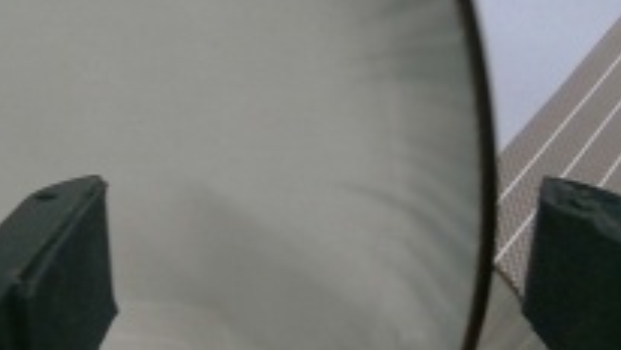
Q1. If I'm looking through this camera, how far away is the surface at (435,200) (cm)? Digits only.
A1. 9

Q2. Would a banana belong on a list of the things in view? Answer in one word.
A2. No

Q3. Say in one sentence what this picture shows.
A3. A large, smooth grey item with a dark curved edge fills most of the view between two dark gripper fingers, with a striped woven material to the right.

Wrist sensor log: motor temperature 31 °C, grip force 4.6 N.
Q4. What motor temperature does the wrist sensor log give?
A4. 31 °C

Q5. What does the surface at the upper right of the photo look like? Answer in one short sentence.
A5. It is a pale bluish surface next to a grey-brown woven material with white stripes.

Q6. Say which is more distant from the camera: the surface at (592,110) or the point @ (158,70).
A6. surface at (592,110)

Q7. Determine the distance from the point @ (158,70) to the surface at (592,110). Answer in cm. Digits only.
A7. 21

